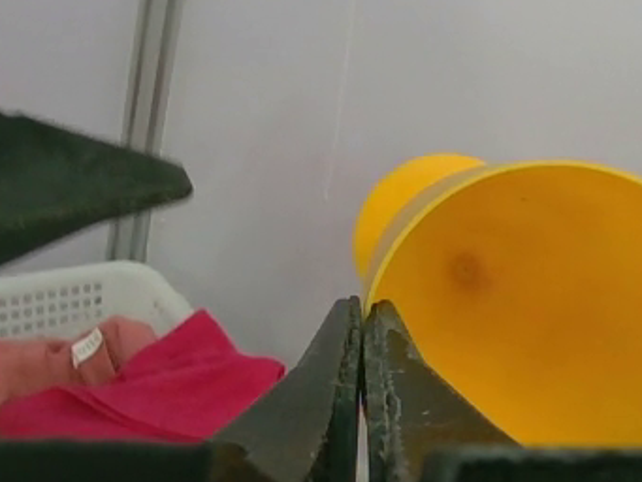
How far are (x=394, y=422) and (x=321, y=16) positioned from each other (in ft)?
1.793

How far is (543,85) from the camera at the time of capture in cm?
48.7

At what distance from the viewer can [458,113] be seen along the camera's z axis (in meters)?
0.535

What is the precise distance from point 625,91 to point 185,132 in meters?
0.437

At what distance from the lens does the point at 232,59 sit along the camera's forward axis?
0.672 meters

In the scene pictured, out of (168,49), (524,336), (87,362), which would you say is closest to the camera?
(524,336)

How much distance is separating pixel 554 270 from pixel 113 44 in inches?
23.82

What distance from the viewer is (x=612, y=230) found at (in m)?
0.166

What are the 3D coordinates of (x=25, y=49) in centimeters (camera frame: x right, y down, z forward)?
(-25.3, -16.4, 64.3)

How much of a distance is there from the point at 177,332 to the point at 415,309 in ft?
1.520

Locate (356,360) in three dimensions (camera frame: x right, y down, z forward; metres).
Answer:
(0.006, 0.018, 0.113)

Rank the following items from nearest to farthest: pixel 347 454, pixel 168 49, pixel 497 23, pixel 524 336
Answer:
pixel 347 454
pixel 524 336
pixel 497 23
pixel 168 49

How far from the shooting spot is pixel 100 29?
0.685 m

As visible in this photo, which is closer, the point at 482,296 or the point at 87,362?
the point at 482,296

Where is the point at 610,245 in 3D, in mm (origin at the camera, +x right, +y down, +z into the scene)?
(69, 1, 170)

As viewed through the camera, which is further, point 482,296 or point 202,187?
point 202,187

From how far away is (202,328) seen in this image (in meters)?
0.637

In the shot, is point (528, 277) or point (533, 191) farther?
point (528, 277)

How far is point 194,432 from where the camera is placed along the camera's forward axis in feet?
1.742

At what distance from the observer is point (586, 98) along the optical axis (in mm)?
470

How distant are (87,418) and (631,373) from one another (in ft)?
1.550

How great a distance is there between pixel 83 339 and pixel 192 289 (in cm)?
16.6

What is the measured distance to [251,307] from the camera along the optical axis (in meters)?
0.748
